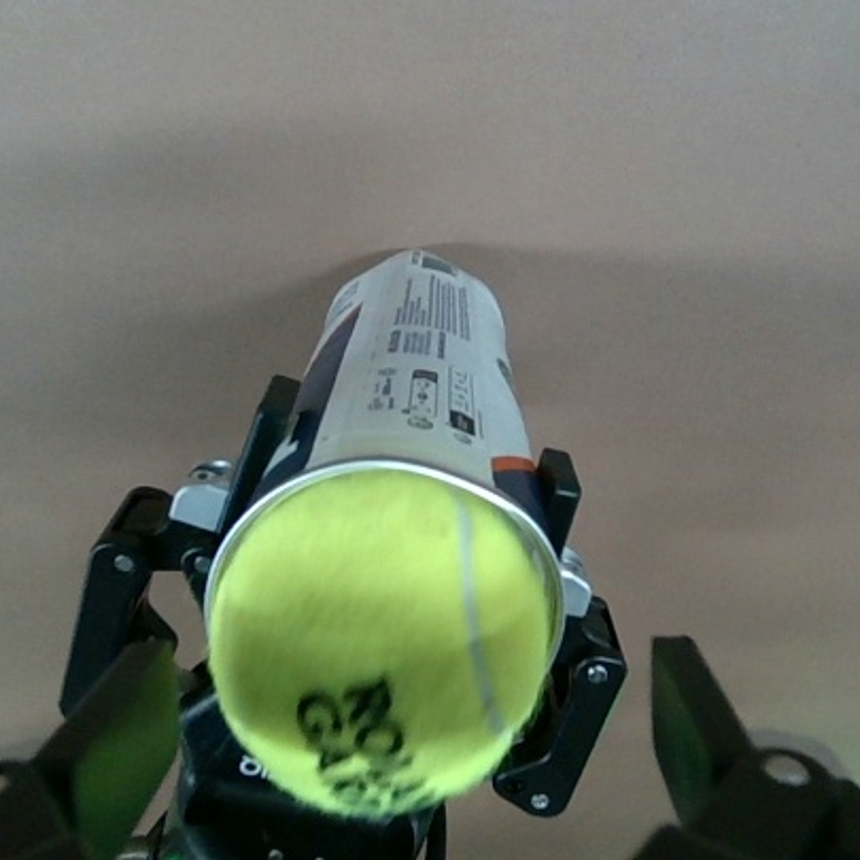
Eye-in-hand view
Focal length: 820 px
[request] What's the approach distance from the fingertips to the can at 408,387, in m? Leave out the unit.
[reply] 0.037
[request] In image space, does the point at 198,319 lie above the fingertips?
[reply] yes
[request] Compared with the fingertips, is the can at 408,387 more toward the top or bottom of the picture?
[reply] top
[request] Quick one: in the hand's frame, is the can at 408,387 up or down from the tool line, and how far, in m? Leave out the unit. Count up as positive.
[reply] 0.048
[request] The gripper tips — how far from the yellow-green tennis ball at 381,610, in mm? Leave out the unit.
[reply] 15
